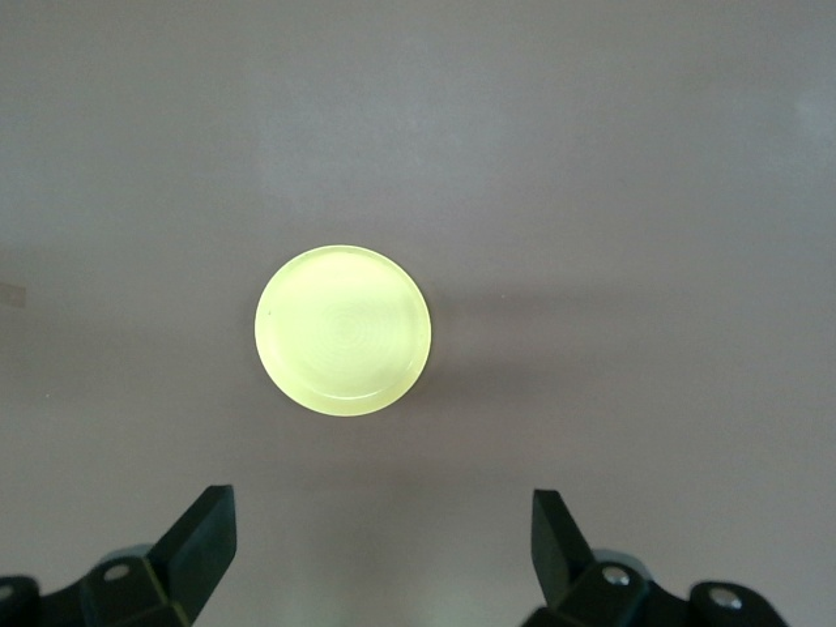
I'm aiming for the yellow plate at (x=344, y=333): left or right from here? left
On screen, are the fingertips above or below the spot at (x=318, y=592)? above
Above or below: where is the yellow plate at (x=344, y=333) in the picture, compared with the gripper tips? above
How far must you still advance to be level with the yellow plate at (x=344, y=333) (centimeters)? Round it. 38 cm
